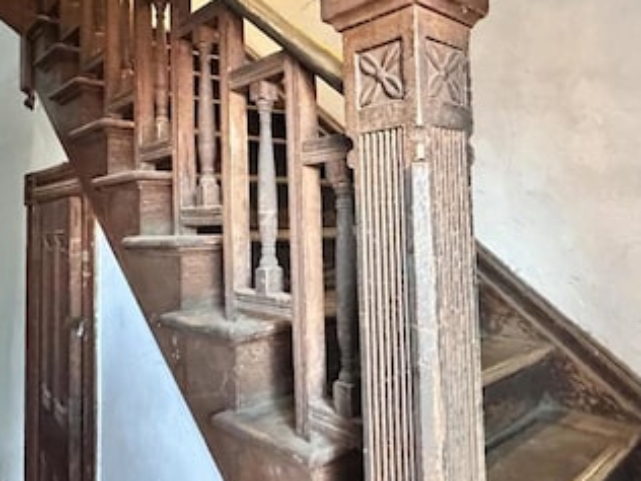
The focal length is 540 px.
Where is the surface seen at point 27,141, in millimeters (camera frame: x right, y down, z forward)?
(-1220, -431, 2309)

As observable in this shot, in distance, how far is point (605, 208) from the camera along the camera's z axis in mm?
1232

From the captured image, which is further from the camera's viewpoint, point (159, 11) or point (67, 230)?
point (67, 230)

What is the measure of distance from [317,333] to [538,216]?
31.0 inches

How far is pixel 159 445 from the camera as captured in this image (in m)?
1.41

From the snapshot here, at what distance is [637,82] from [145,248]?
3.88 feet

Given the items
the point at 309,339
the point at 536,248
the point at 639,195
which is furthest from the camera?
the point at 536,248

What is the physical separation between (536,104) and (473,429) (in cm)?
98

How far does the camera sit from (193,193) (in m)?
1.23

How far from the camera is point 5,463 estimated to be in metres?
2.65

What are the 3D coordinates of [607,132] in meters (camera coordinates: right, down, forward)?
(0.68, -0.26, 1.21)

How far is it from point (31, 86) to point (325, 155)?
1483mm

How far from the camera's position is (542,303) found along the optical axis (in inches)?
53.8

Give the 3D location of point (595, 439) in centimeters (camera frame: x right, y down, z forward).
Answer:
(59, 42, 115)

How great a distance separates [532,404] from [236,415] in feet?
2.35

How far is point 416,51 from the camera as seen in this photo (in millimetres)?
585

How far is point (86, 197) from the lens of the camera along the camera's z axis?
1636 millimetres

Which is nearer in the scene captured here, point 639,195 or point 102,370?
point 639,195

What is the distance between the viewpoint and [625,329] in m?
1.22

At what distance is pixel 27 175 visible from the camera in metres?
2.30

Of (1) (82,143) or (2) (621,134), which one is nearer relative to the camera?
(2) (621,134)

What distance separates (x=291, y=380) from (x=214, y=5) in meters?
0.76

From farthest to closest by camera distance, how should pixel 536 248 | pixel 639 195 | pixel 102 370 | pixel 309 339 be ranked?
pixel 102 370, pixel 536 248, pixel 639 195, pixel 309 339
